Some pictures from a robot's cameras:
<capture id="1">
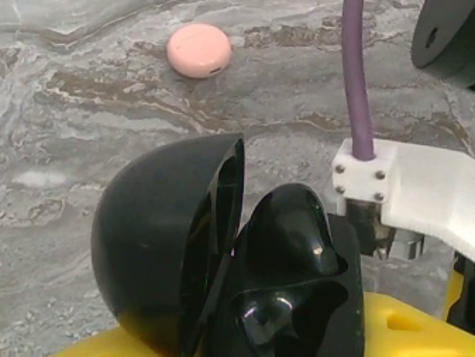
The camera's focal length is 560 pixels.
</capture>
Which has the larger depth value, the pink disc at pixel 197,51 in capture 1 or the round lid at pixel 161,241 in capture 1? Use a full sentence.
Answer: As for the pink disc at pixel 197,51 in capture 1 and the round lid at pixel 161,241 in capture 1, the farther away is the pink disc.
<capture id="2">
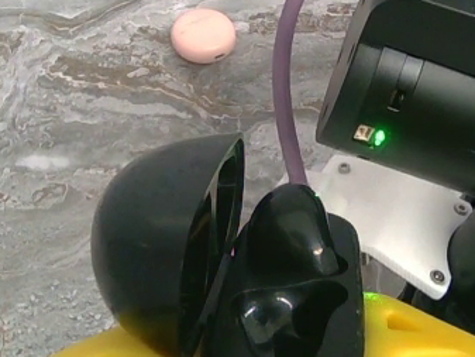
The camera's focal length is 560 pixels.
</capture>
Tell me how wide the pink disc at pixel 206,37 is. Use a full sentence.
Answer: The pink disc at pixel 206,37 is approximately 49 mm in width.
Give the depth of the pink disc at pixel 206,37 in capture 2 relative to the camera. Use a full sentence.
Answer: Seen from the camera, the pink disc at pixel 206,37 in capture 2 lies at a depth of 417 mm.
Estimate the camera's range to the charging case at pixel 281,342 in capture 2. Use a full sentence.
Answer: The distance from the camera to the charging case at pixel 281,342 in capture 2 is 73 mm.
